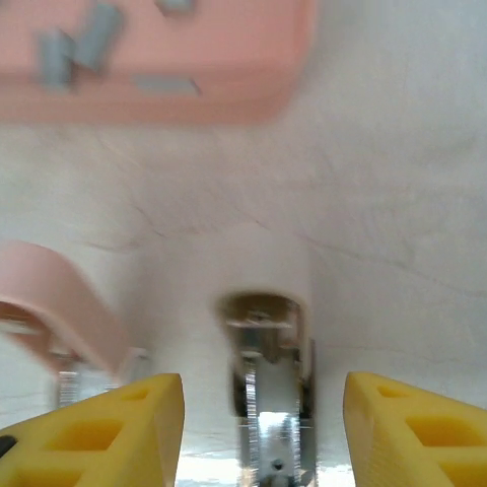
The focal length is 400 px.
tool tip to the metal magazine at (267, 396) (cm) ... 3
